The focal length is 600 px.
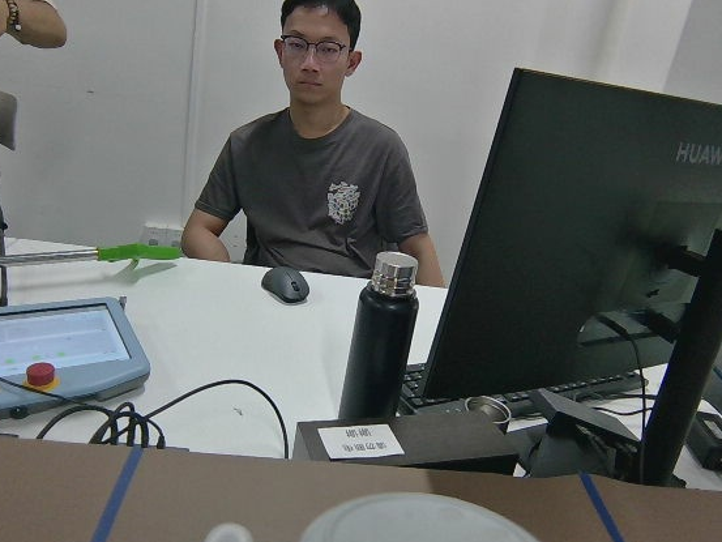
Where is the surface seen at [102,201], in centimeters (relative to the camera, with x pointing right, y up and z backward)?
(-99.7, 26.7, -232.1)

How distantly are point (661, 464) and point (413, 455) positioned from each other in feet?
0.888

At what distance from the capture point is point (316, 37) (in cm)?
128.3

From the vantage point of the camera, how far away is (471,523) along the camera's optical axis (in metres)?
0.195

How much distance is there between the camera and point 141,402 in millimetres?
731

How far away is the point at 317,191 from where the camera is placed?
144.0 cm

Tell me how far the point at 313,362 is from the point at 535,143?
502mm

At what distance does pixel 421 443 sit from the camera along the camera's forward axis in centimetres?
63.5

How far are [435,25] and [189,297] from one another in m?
1.636

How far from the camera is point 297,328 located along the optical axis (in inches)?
38.16

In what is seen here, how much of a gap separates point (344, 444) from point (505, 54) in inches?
79.64

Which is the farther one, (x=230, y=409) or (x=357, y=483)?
(x=230, y=409)

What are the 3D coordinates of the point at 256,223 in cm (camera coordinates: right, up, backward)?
(-25.6, 11.5, -147.8)

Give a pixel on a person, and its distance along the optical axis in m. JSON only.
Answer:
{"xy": [316, 150], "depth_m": 1.431}

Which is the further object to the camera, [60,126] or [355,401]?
[60,126]

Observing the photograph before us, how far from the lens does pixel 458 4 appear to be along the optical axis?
2200mm

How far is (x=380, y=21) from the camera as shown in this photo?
219.4 centimetres
